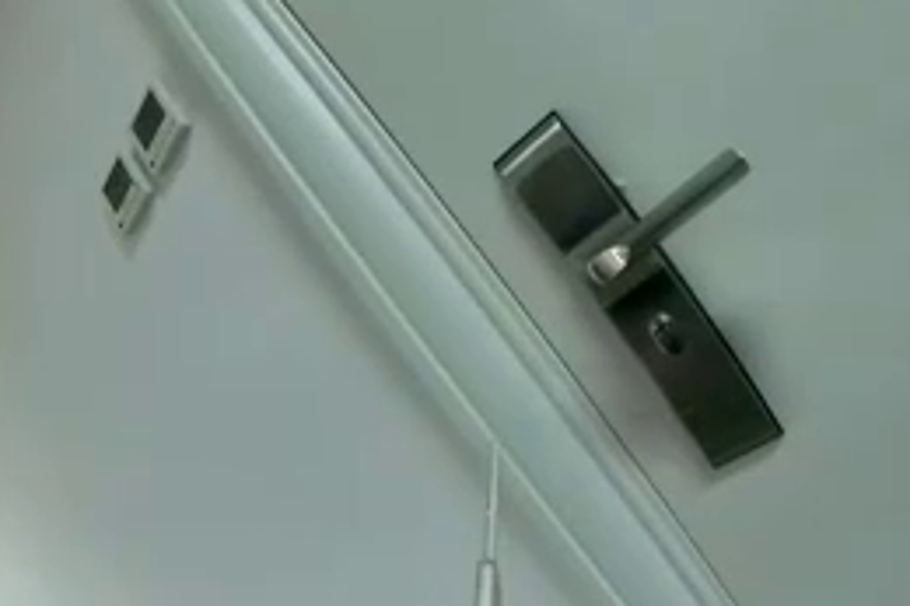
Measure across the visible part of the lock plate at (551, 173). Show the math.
Physical size: about 6.8 cm
Edge pixels: (607, 318), (674, 268)
Size in the image = sqrt((674 - 607)^2 + (318 - 268)^2) = 84 px
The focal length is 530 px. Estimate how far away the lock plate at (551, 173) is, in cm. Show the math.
Distance = focal length * physical size / size in the image = 530 * 6.8 / 84 = 42.9 cm
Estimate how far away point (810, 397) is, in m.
0.397
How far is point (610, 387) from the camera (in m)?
0.460
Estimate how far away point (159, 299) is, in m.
0.631
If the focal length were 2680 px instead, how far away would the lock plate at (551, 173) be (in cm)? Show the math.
Distance = focal length * physical size / size in the image = 2680 * 6.8 / 84 = 217.0 cm
